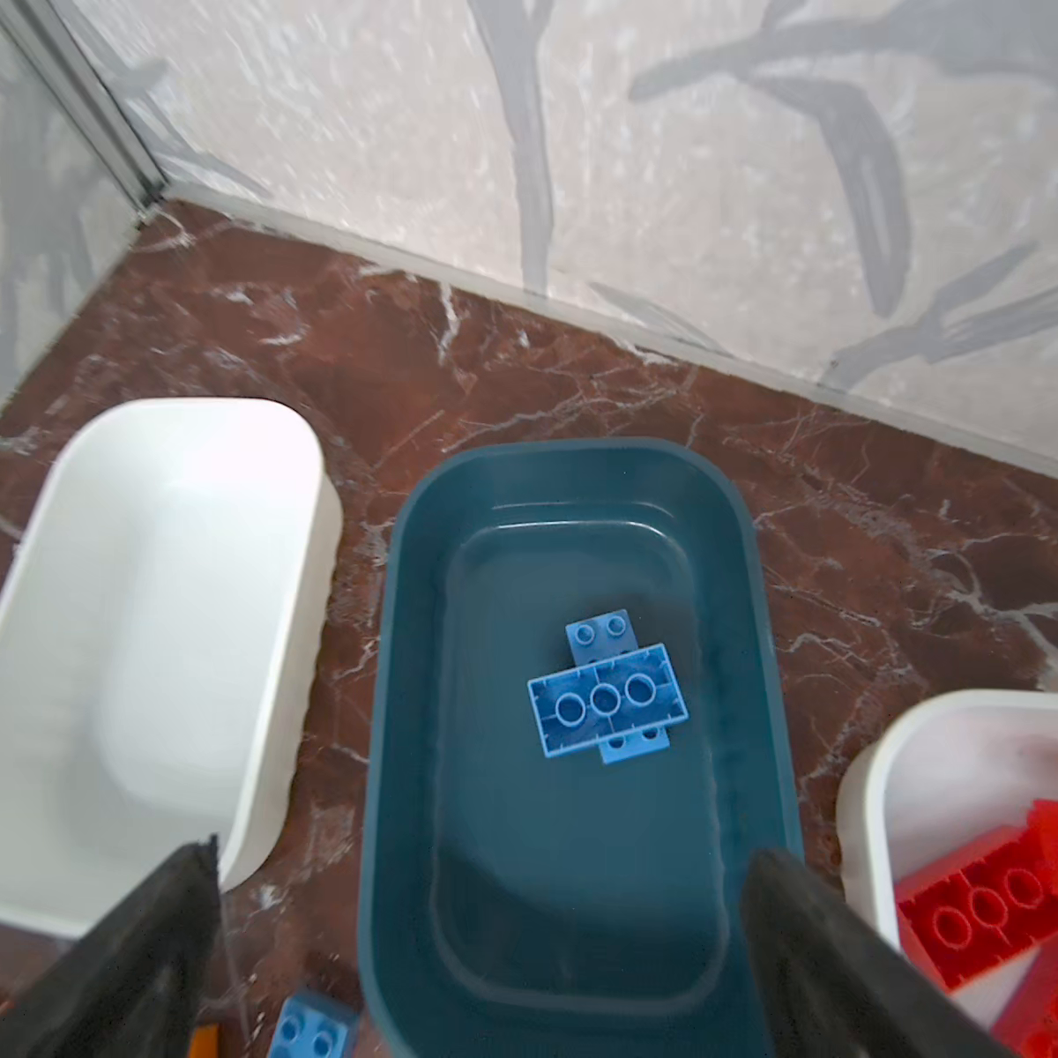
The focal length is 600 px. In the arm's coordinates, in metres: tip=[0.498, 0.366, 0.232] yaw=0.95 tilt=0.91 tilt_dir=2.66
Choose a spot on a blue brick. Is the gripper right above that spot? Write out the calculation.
Blue brick: pixel (302, 1019)
Spot straight below the gripper: (541, 840)
Error right in the image ≈ -0.109 m
Error up in the image ≈ -0.067 m
Image right, in the arm's axes = (cos(yaw), sin(yaw)) = (cos(0.95), sin(0.95)) = (0.582, 0.813)
Image up, in the arm's axes = (-sin(yaw), cos(yaw)) = (-0.813, 0.582)
Move = error right · image right + error up · image up = -0.109 · (0.582, 0.813) + (-0.067) · (-0.813, 0.582) = (-0.009, -0.128) m
Goal = tip + move = (0.498, 0.366) + (-0.009, -0.128) = (0.489, 0.238) m
Length of the move = √((-0.009)² + (-0.128)²) = 0.128 m
Lined up (within 0.02 m)? 0.128 ≥ 0.02, so no
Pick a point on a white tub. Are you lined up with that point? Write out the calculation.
White tub: pixel (120, 747)
Spot straight below the gripper: (541, 840)
Error right in the image ≈ -0.237 m
Error up in the image ≈ 0.046 m
Image right, in the arm's axes = (cos(yaw), sin(yaw)) = (cos(0.95), sin(0.95)) = (0.582, 0.813)
Image up, in the arm's axes = (-sin(yaw), cos(yaw)) = (-0.813, 0.582)
Move = error right · image right + error up · image up = -0.237 · (0.582, 0.813) + 0.046 · (-0.813, 0.582) = (-0.175, -0.166) m
Goal = tip + move = (0.498, 0.366) + (-0.175, -0.166) = (0.323, 0.200) m
Length of the move = √((-0.175)² + (-0.166)²) = 0.241 m
Lined up (within 0.02 m)? 0.241 ≥ 0.02, so no
